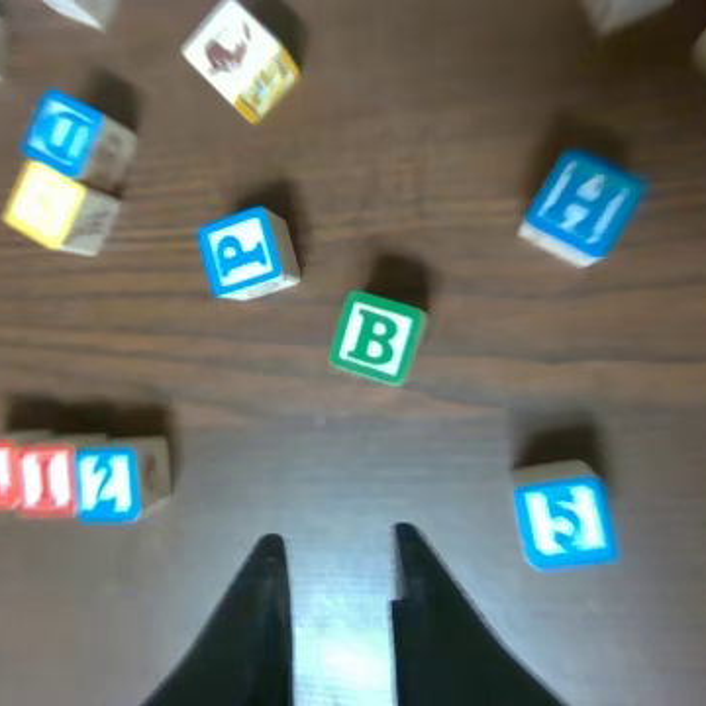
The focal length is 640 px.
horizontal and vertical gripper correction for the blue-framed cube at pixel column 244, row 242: Left: 3.0 centimeters, up: 0.7 centimeters
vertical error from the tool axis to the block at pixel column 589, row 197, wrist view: Up: 2.9 centimeters
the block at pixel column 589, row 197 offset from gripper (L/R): Right: 9.2 centimeters
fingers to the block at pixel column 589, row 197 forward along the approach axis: 14.9 centimeters
